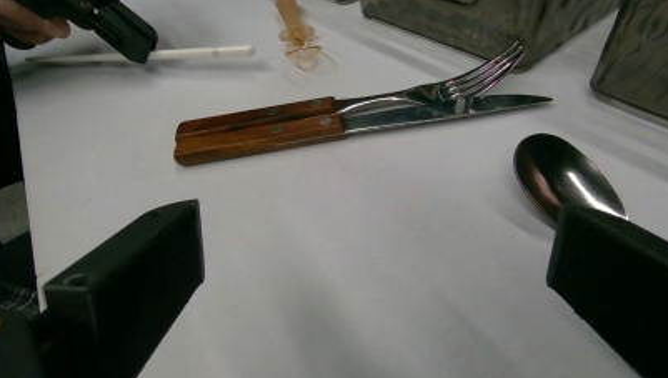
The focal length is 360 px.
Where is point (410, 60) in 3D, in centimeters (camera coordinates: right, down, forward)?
(5.0, -8.4, 23.6)

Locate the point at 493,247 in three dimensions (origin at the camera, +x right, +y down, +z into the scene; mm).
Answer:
(62, 23, 140)

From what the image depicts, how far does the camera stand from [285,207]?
0.175 metres

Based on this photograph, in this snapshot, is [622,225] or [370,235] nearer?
[622,225]

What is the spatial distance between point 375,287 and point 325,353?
0.030 metres

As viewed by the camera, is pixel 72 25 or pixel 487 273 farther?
pixel 72 25

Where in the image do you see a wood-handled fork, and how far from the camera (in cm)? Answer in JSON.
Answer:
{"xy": [452, 89], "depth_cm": 20.0}

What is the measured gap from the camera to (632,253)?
2.64 inches

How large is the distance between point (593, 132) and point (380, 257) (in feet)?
0.390

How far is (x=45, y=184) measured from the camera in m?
0.225

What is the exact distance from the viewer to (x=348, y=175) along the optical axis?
18.0 centimetres

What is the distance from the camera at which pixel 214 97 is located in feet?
0.832

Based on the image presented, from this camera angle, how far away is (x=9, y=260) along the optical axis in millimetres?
273

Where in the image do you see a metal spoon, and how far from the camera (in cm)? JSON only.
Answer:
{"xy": [562, 180], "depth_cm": 13.6}

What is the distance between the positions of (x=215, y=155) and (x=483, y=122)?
0.479ft

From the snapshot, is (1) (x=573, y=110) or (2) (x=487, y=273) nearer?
(2) (x=487, y=273)

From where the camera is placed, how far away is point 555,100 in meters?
0.186

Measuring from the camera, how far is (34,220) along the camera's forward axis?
20.4cm

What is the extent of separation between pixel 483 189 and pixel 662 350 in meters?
0.099
